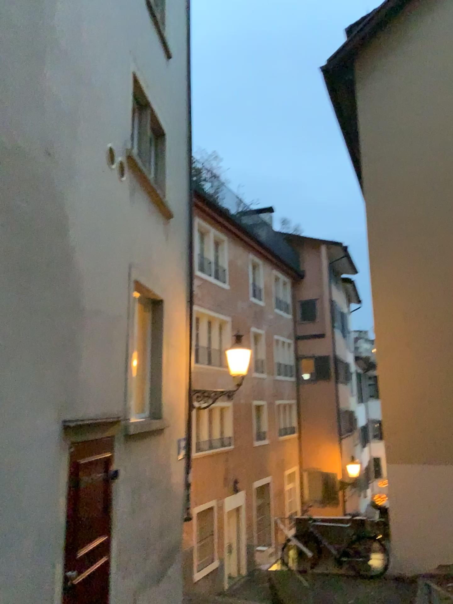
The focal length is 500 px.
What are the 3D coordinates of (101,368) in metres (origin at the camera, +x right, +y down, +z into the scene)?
(-1.16, 0.68, 4.70)

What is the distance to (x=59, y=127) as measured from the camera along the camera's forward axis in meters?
4.00

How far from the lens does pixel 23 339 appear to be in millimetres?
3414

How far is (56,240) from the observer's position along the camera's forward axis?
12.9 ft

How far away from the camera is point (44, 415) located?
3666 mm

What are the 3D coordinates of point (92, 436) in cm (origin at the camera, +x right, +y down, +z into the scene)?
(-115, 121, 431)

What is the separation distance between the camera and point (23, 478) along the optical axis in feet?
10.9

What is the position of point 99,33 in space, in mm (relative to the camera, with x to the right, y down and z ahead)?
(-1209, -2510, 4801)

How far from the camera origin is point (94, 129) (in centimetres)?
478

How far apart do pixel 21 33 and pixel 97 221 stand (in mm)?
1728

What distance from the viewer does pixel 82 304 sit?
4398 mm

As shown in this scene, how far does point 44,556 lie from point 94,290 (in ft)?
7.14

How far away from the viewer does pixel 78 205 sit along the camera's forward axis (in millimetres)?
4332

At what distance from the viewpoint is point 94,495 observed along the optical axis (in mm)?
4199

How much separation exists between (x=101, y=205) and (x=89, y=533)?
291 centimetres
